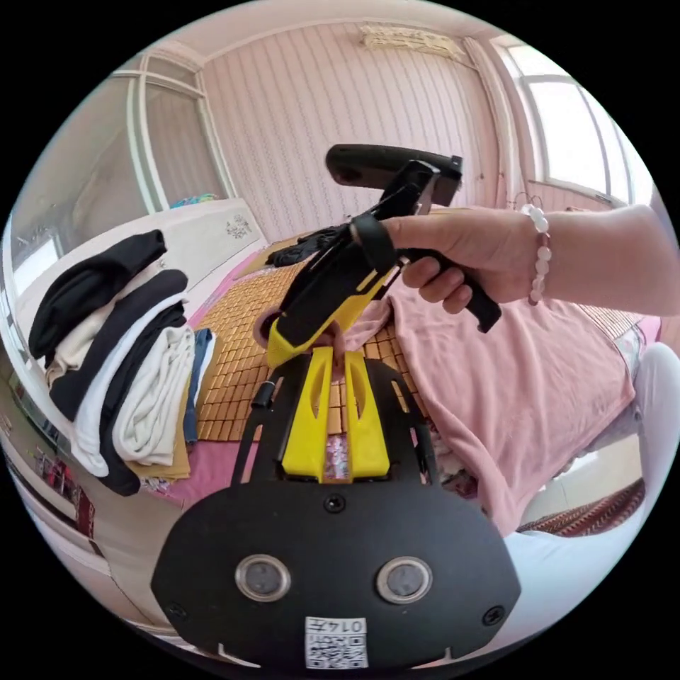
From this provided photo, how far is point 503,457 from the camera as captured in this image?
0.554ft

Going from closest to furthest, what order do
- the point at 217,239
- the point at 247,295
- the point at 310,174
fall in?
the point at 247,295
the point at 217,239
the point at 310,174

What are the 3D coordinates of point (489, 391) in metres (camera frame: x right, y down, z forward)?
(0.210, 0.061, 0.233)

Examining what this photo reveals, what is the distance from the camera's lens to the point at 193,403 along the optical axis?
12.96 inches

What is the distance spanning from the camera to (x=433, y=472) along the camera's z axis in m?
0.058

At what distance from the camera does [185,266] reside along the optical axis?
0.777 metres

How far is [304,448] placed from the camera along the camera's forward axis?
0.067m

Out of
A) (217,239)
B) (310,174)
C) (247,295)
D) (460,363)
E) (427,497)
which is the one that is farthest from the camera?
(310,174)

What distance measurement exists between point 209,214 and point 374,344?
142.4 cm

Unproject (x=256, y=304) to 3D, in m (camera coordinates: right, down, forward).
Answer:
(-0.301, -0.154, 0.667)

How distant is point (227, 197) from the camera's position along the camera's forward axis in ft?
4.510

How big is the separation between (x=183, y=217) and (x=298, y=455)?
135.3 centimetres

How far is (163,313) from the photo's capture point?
0.284 m

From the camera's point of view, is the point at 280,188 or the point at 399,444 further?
the point at 280,188

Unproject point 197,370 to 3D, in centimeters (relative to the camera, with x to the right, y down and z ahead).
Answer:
(-32.4, 4.9, 38.2)

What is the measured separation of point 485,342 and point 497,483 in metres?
0.233

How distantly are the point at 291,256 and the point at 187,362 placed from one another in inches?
31.36

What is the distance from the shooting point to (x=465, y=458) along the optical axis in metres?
0.177

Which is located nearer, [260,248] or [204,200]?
[204,200]

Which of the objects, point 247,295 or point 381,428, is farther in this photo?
point 247,295

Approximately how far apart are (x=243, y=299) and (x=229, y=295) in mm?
181

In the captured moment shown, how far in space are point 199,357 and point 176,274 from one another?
19.2 centimetres

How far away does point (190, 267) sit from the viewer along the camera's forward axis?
80.6 cm
